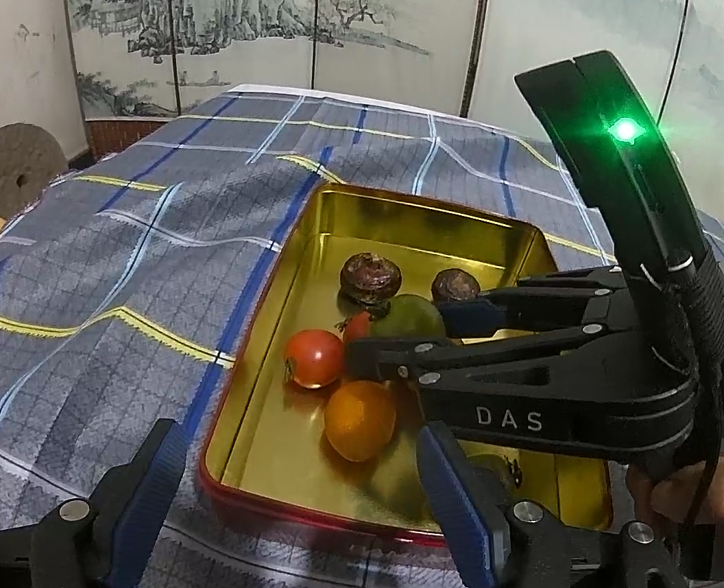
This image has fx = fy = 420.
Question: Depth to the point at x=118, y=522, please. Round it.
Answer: 6 cm

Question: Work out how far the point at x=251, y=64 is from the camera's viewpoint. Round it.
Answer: 116 cm

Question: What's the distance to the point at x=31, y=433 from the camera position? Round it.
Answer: 15 cm

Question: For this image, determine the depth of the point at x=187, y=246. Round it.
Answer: 31 cm

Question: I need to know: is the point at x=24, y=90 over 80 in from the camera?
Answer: no

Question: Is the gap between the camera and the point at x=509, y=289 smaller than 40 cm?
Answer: yes

